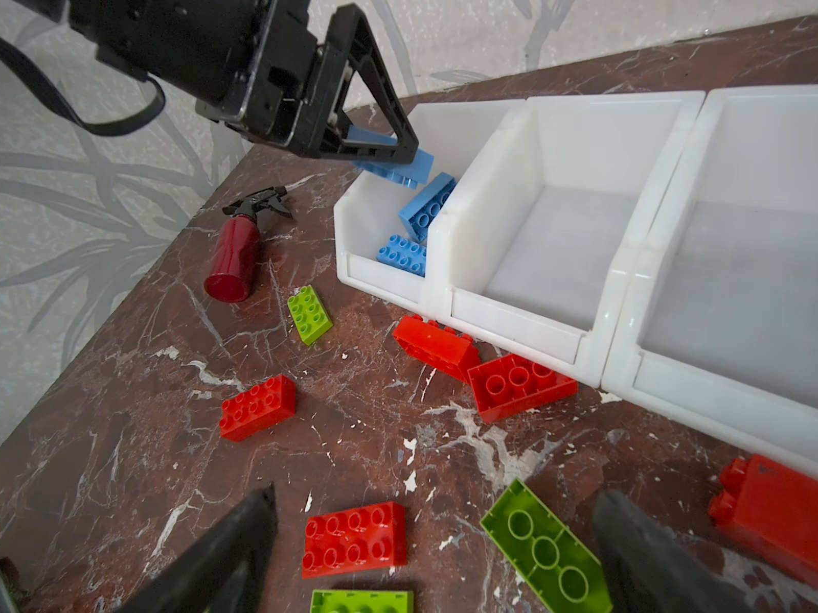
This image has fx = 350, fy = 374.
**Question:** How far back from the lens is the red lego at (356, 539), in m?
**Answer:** approx. 0.214 meters

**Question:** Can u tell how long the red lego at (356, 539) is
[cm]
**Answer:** approx. 6.7 centimeters

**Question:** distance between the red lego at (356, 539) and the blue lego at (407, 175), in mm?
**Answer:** approx. 220 millimeters

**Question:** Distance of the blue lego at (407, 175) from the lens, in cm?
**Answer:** approx. 23.2 centimeters

